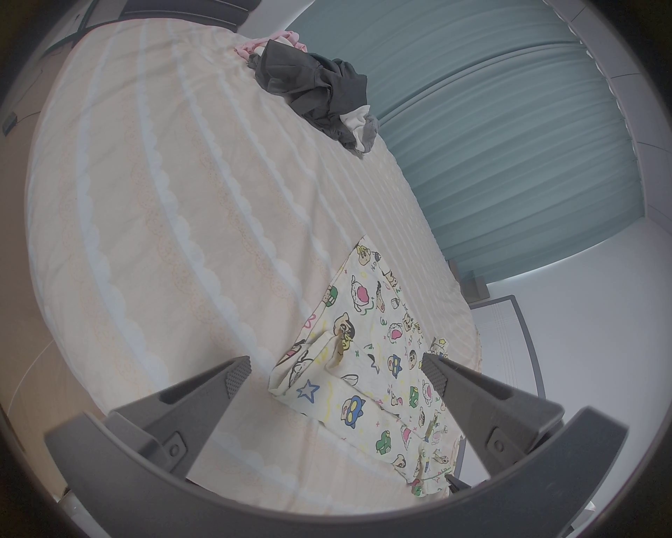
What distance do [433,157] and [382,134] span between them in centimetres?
45.2

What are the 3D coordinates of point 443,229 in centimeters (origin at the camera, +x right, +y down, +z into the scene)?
(94.5, -34.9, 143.0)

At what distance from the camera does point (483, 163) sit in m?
1.01

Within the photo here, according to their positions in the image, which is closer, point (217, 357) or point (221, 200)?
point (217, 357)

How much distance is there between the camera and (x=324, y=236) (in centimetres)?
27.8

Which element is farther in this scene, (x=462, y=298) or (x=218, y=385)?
(x=462, y=298)

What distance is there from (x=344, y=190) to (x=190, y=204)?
0.31m

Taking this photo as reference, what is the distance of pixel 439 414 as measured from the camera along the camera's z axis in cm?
39.1

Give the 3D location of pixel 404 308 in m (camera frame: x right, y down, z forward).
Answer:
(0.161, 0.091, 0.405)

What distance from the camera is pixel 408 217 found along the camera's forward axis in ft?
2.47

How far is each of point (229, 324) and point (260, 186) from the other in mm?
172

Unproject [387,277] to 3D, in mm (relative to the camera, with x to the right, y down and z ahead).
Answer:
(111, 19, 380)

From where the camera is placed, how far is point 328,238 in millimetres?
284

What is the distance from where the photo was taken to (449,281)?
1026 millimetres

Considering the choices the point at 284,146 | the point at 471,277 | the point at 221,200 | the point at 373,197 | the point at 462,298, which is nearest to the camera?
the point at 221,200

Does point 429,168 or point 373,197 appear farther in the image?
point 429,168

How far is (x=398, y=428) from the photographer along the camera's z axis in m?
0.25

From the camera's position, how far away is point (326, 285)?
0.812 ft

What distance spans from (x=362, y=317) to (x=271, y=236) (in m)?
0.17

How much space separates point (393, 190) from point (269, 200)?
63.9 centimetres

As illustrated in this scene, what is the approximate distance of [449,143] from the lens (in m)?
1.06

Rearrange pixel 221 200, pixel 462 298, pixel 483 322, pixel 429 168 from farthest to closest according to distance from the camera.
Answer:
1. pixel 429 168
2. pixel 483 322
3. pixel 462 298
4. pixel 221 200

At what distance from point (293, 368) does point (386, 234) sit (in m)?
0.42
